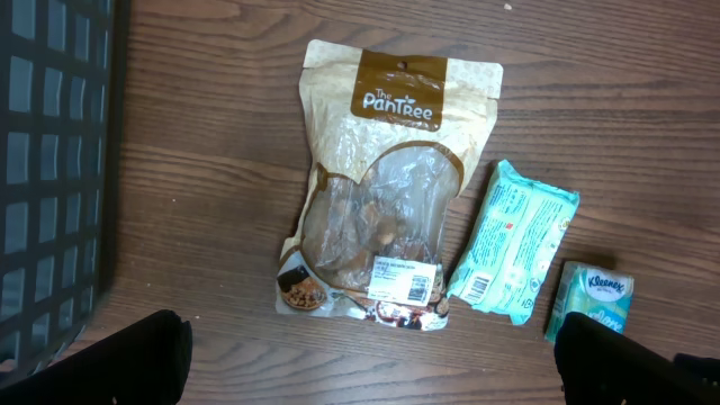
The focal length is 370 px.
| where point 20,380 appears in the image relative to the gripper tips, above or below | Below |
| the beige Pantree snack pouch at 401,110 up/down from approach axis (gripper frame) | Up 1.3 centimeters |
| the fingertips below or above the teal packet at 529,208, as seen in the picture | Below |
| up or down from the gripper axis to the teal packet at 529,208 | Down |
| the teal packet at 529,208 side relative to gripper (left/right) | Right |
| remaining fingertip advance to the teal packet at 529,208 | 19.0 centimeters |
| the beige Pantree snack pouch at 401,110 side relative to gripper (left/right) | Right |
